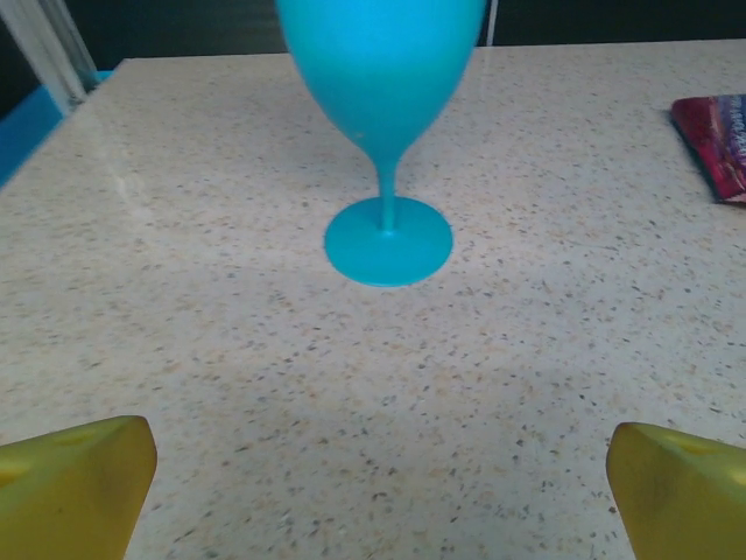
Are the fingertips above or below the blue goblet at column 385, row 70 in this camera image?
below
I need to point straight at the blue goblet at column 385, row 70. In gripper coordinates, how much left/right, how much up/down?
right: 0.1 centimeters, then up: 6.6 centimeters
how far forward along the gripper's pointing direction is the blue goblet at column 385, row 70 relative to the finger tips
about 10.7 centimeters
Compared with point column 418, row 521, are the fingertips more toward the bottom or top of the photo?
top
